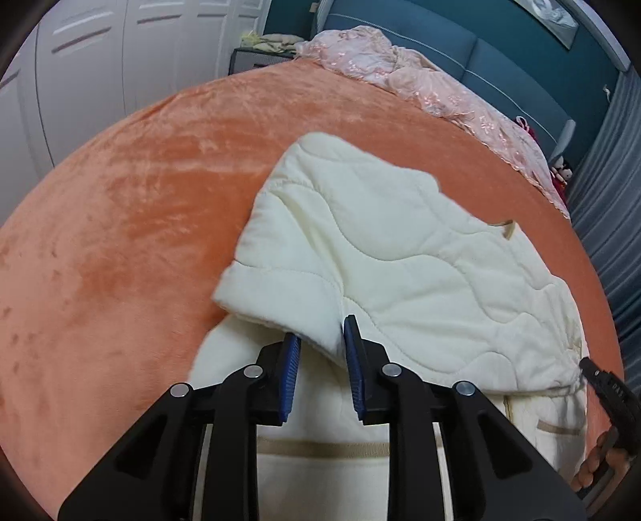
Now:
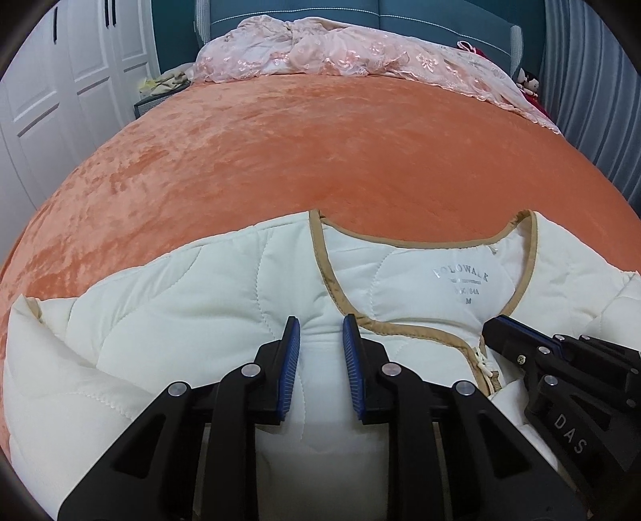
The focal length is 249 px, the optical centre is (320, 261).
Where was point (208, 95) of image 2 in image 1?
[326, 80]
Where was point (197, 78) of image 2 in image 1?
[308, 56]
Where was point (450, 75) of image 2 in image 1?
[499, 141]
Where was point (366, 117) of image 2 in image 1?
[439, 151]
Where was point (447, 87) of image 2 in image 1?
[493, 149]
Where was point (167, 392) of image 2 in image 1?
on the gripper
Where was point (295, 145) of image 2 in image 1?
[406, 150]
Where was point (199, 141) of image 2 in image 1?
[347, 118]
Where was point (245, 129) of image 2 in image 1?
[374, 126]
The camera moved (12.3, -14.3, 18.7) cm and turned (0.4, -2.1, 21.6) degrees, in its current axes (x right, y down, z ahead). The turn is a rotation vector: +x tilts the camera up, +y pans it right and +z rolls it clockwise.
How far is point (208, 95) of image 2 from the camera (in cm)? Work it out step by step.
In image 1: (326, 80)
Lens distortion: too large to triangulate
Estimated depth ≈ 51.9 cm
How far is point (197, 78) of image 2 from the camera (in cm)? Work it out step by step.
In image 1: (308, 56)
Lens distortion: too large to triangulate
Estimated depth ≈ 72.6 cm
